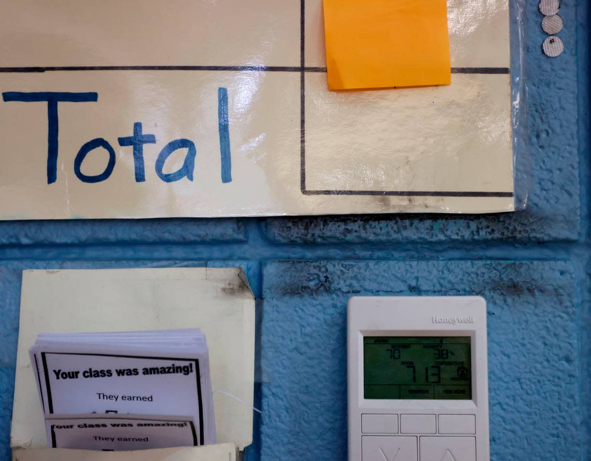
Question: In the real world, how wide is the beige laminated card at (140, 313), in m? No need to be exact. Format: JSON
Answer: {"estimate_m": 0.16}

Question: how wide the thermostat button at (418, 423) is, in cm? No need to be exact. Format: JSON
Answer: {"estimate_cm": 2}

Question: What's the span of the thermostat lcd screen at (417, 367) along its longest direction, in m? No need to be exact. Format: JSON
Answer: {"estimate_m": 0.07}

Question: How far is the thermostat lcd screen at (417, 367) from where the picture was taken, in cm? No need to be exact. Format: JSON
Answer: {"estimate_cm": 46}

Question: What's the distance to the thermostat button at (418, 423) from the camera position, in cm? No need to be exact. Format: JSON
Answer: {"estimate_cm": 46}

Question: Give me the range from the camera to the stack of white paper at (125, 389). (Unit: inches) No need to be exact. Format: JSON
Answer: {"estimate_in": 17}

